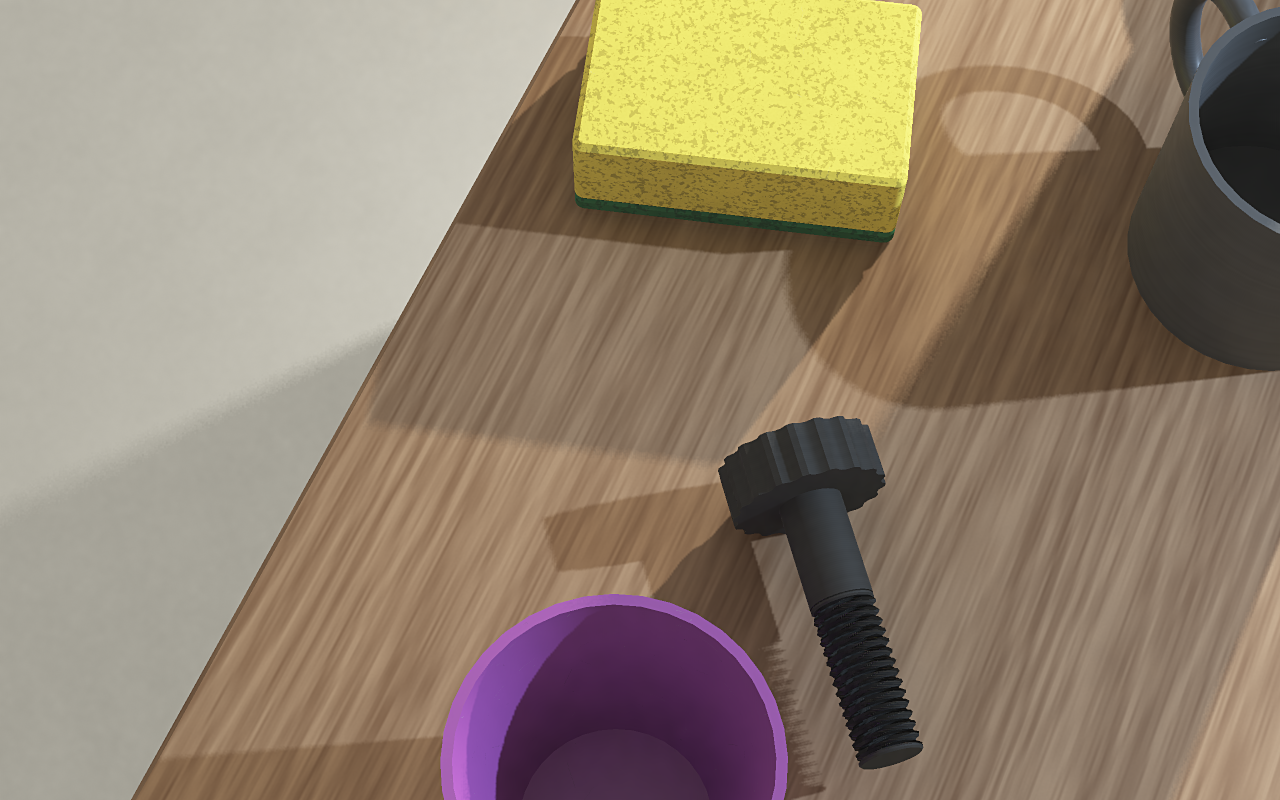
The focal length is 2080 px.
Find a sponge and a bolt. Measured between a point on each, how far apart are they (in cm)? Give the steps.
Sponge: pixel (750, 113), depth: about 66.2 cm
Bolt: pixel (811, 511), depth: about 61.4 cm
Offset across the image: about 12.5 cm
Depth offset = 66.2 - 61.4 = 4.8 cm
Distance = sqrt(offset across the image^2 + depth offset^2) = sqrt(12.5^2 + 4.8^2) = 13.4 cm
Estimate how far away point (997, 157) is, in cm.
70.2
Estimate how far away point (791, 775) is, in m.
0.615
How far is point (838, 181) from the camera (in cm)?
65.5
